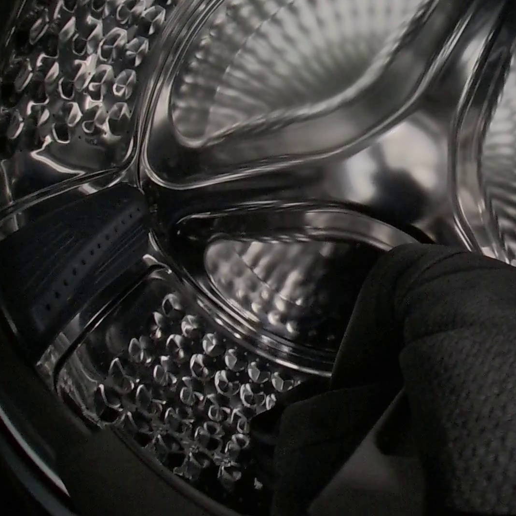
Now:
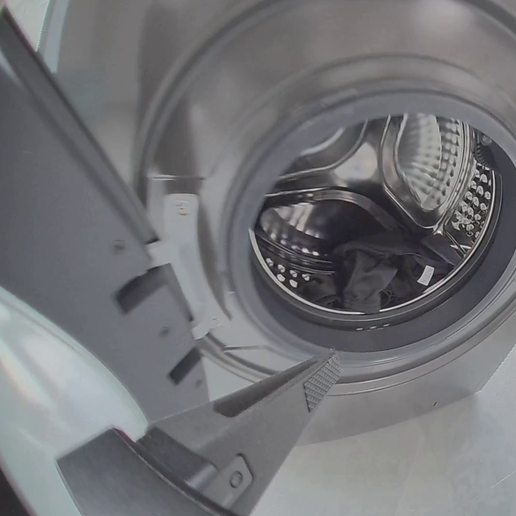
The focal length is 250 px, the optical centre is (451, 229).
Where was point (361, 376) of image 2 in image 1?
out of view
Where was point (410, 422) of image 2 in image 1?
out of view
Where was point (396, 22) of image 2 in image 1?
out of view
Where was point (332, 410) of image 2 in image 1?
out of view
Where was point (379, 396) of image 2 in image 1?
out of view
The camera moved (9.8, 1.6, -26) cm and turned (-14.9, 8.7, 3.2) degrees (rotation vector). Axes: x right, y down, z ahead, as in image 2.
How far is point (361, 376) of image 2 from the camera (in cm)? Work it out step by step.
Match in image 1: out of view, so can't triangulate
Depth ≈ 30.2 cm
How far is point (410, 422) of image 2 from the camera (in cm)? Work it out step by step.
Match in image 1: out of view, so can't triangulate
Depth ≈ 48.4 cm
